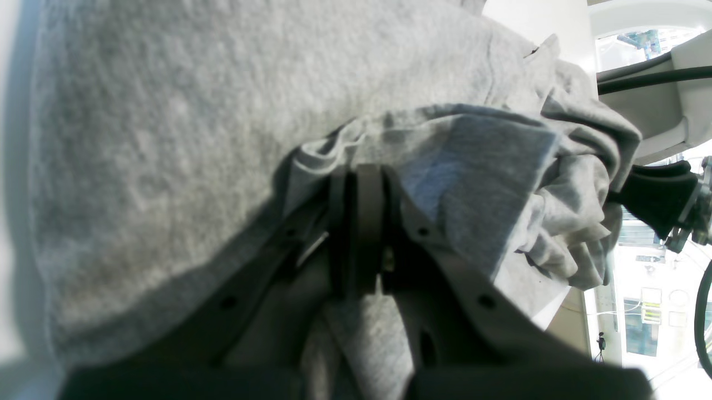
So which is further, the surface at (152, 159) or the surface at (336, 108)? The surface at (336, 108) is further away.
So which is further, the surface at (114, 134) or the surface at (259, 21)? The surface at (259, 21) is further away.
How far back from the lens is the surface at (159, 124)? I'd say 7.7 centimeters.
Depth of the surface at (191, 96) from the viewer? About 8.1 centimeters.
